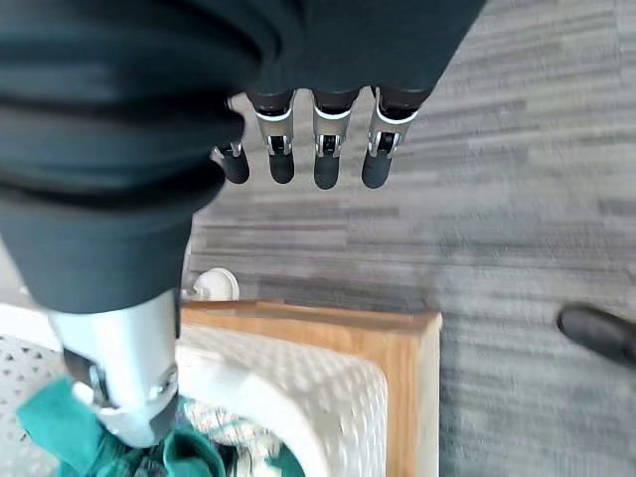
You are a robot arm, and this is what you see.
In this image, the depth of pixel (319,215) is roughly 67.1 centimeters.
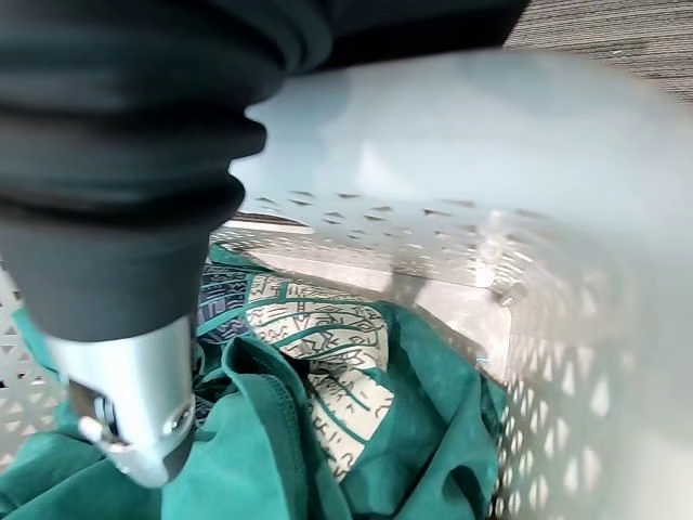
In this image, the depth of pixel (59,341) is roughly 7.1 centimeters.
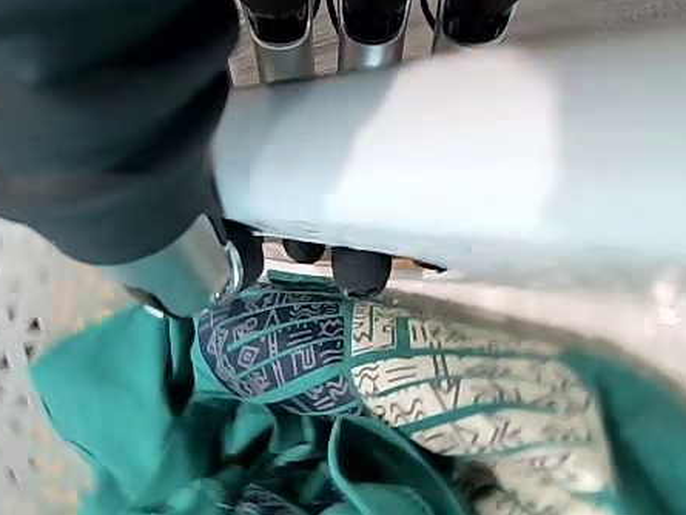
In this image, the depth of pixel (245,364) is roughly 14.4 centimeters.
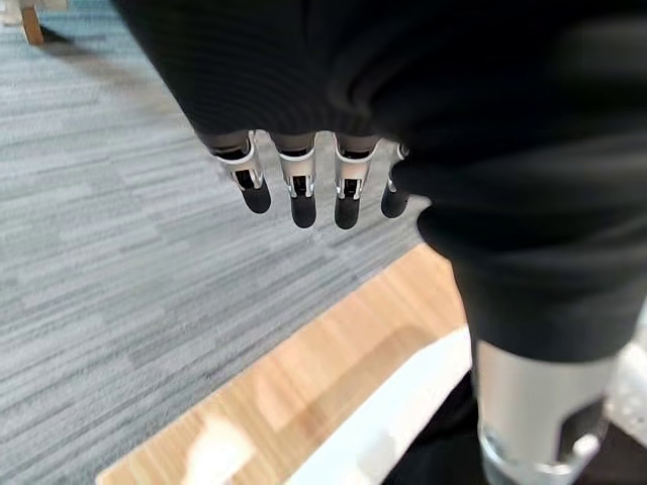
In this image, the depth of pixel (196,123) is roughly 8.5 centimeters.
